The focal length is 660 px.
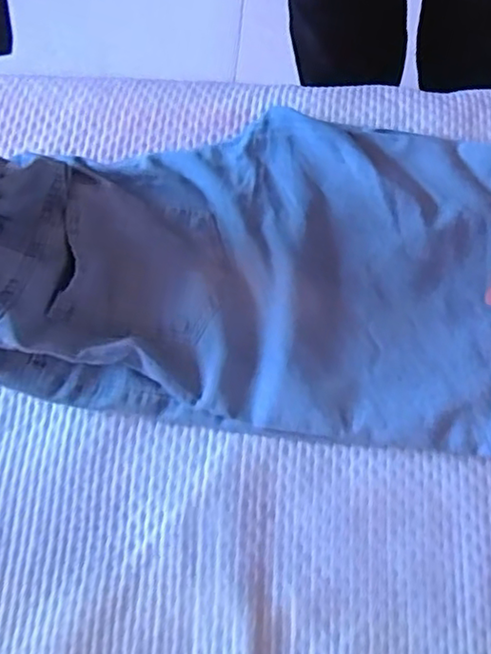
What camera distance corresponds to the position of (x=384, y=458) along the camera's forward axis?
0.547m

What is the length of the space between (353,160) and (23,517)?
39.7cm

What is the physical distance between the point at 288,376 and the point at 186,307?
108 millimetres

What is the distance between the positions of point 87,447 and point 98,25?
1129mm

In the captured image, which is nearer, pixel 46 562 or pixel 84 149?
pixel 46 562

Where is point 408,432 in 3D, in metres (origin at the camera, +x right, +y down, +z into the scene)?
(0.132, 0.082, 0.529)

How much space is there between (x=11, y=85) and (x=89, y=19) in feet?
2.759

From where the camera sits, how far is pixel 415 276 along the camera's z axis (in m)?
0.558

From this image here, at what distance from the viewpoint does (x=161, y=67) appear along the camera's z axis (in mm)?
1471

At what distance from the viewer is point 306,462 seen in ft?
1.823

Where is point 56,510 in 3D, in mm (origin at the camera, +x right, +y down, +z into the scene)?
(-142, 138, 587)

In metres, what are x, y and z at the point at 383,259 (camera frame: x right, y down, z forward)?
(0.123, -0.061, 0.565)

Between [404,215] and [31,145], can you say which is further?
[31,145]

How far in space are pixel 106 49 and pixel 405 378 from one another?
46.63 inches

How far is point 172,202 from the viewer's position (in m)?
0.612

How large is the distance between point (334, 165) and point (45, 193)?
247 mm

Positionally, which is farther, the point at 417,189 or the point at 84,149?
the point at 84,149

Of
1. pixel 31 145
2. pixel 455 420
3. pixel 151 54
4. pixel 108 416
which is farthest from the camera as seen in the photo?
pixel 151 54

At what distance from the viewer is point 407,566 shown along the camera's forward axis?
53.2 cm

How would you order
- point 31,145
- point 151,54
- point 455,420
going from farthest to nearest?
point 151,54 → point 31,145 → point 455,420

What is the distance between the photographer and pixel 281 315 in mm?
561

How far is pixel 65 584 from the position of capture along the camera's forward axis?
573 mm

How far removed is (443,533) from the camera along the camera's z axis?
1.745 ft
